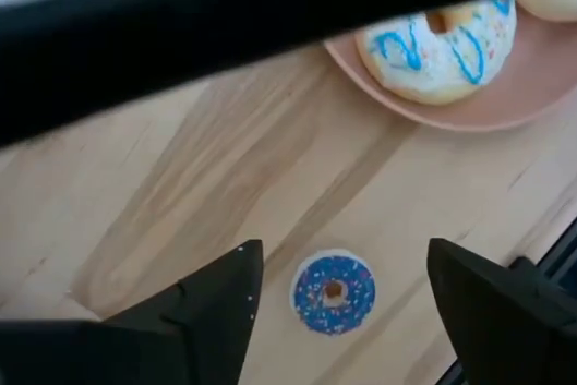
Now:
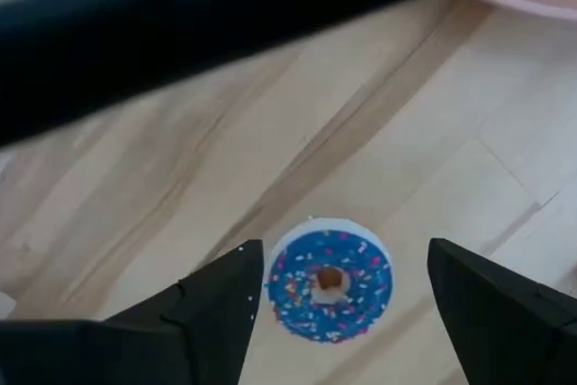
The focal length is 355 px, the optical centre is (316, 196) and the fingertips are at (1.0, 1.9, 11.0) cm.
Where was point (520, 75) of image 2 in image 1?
[439, 160]
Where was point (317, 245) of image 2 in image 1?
[327, 266]
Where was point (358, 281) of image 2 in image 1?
[353, 289]
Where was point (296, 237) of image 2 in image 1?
[312, 261]
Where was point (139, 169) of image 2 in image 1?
[202, 224]
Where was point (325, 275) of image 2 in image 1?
[330, 288]
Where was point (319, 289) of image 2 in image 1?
[326, 298]
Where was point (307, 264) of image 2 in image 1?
[321, 278]
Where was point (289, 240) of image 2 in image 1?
[308, 263]
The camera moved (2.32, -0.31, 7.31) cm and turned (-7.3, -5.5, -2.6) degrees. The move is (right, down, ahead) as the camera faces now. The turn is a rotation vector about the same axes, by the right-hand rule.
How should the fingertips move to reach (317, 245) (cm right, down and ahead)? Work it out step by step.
Match in image 1: (327, 266)
Lens distortion: small
Without the rotation = (327, 266) rotated by (7.3, 5.5, 2.6) degrees = (359, 221)
Parallax in x = 359 - 317 = 42 px
Pixels from centre = 359 - 316 = 43 px
Depth = (focal length * move right - pixels from centre * move ahead) / parallax = (355 * 2.32 - 43 * 7.31) / 42 = (823.6 - 314.33) / 42 = 509.27 / 42 = 12.1 cm
Right of the camera = (x - centre x) * depth / focal length = (317 - 316) * 12.1 / 355 = 0.0 cm
Down from the camera = (y - centre y) * depth / focal length = (245 - 196) * 12.1 / 355 = 1.7 cm
Offset = (right, down, depth) - fingertips = (0.0, 1.7, 12.1) - (1.0, 1.9, 11.0) = (-1.0, -0.2, 1.1) cm
Would closing now pinch that exact spot? maybe
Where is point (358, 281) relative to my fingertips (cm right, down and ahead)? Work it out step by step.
Match in image 1: (353, 289)
Lens distortion: small
Without the rotation = (353, 289) rotated by (7.3, 5.5, 2.6) degrees = (383, 245)
Parallax in y = 245 - 281 = -36 px
Pixels from centre = 245 - 196 = 49 px
Depth = (focal length * move down - pixels from centre * move ahead) / parallax = (355 * (-0.31) - 49 * 7.31) / (-36) = (-110.05 - 358.19) / (-36) = -468.24 / (-36) = 13.0 cm
Right of the camera = (x - centre x) * depth / focal length = (358 - 316) * 13.0 / 355 = 1.5 cm
Down from the camera = (y - centre y) * depth / focal length = (281 - 196) * 13.0 / 355 = 3.1 cm
Offset = (right, down, depth) - fingertips = (1.5, 3.1, 13.0) - (1.0, 1.9, 11.0) = (0.5, 1.2, 2.0) cm
Would closing now pinch that exact spot? no
